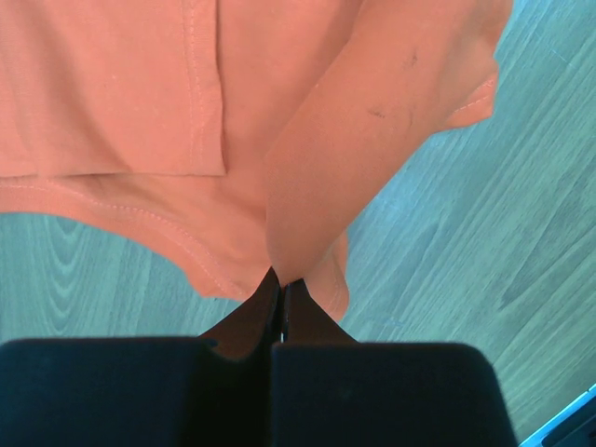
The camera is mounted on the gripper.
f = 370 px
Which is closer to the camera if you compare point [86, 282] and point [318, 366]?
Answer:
Point [318, 366] is closer to the camera.
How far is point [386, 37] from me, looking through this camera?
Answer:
Looks like 13.9 cm.
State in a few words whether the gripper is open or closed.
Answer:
Closed, or nearly so
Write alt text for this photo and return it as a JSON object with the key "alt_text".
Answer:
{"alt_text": "A dark gripper pinching a piece of orange fabric above a blue-green wood-grain surface."}
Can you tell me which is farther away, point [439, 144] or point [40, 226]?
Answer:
That's point [40, 226].
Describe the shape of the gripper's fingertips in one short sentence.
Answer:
The fingertips taper to a narrow point where they meet.
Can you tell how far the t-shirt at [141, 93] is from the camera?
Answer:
About 19.1 cm.
